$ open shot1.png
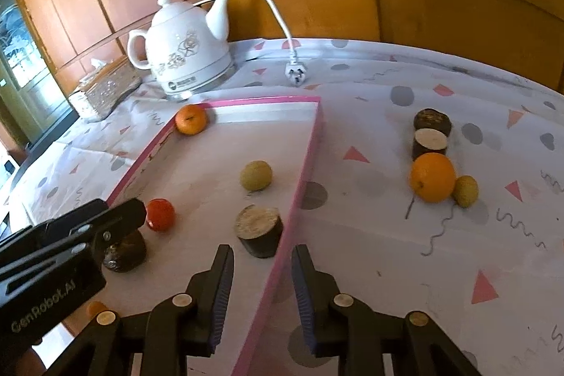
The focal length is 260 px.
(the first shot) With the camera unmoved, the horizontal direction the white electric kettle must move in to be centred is right.
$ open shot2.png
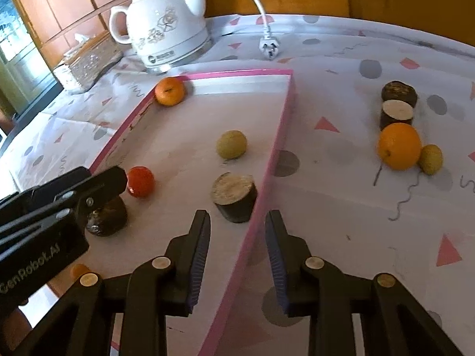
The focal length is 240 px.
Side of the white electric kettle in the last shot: left.
